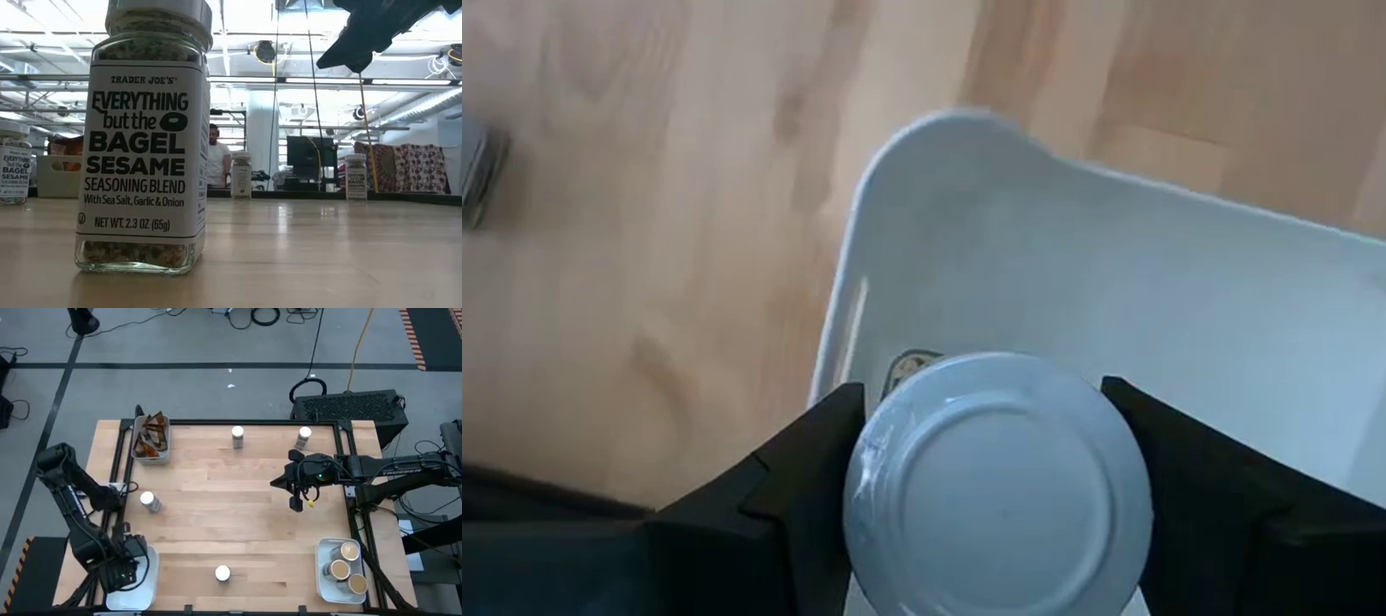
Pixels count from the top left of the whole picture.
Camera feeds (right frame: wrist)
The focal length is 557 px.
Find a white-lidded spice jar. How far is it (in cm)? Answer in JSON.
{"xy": [1000, 482], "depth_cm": 7.8}
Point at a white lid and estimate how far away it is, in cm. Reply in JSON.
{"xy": [880, 497], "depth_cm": 7.8}
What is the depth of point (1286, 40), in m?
0.18
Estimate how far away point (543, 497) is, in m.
0.20
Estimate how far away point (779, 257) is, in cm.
19.5
